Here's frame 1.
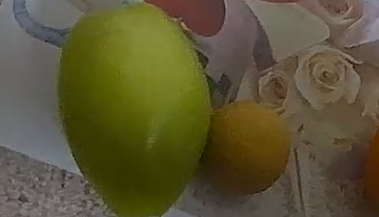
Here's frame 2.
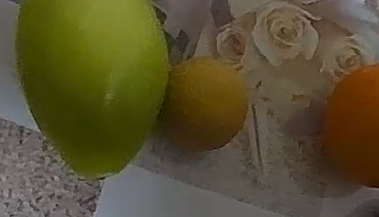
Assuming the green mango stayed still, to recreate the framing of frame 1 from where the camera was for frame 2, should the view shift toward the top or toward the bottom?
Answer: Toward the top.
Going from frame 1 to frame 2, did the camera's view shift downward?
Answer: Yes.
